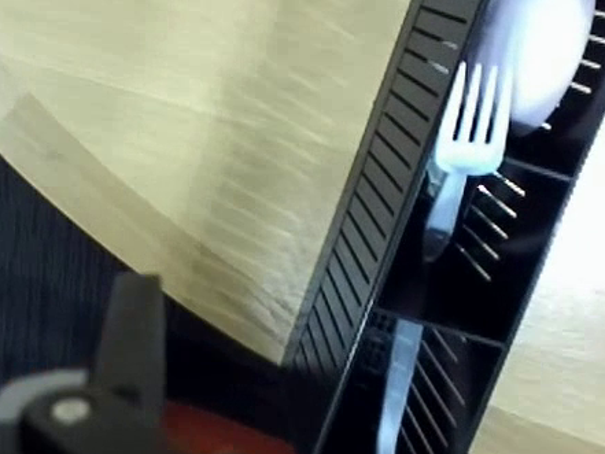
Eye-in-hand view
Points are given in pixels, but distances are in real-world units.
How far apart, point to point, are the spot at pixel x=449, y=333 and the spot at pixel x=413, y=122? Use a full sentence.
Taking depth into account, the spot at pixel x=449, y=333 and the spot at pixel x=413, y=122 are 0.096m apart.
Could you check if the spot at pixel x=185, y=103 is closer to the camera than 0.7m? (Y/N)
Y.
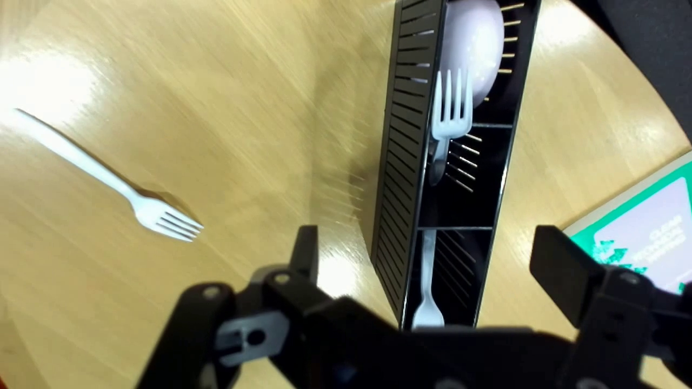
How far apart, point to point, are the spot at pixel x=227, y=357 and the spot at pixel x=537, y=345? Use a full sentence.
Taking depth into account, the spot at pixel x=227, y=357 and the spot at pixel x=537, y=345 are 0.079m apart.
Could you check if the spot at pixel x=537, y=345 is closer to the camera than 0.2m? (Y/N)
Y.
